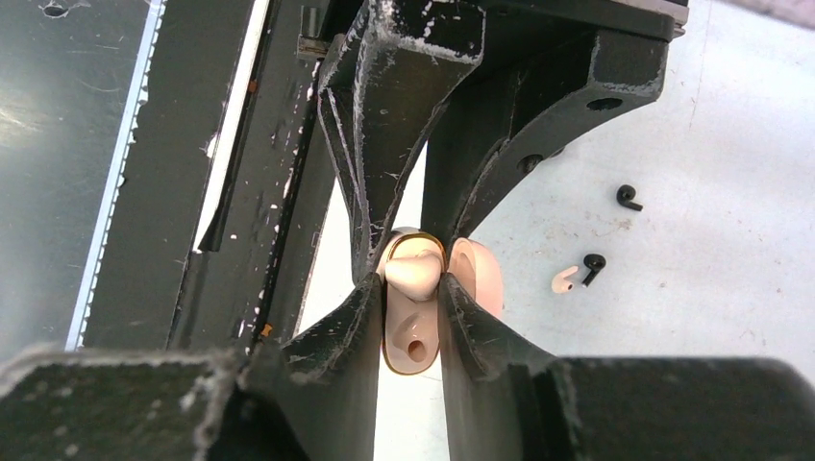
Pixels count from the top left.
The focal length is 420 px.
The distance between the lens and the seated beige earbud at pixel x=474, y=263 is 14 cm.
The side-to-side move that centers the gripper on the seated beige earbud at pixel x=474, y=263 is 2 cm to the right.
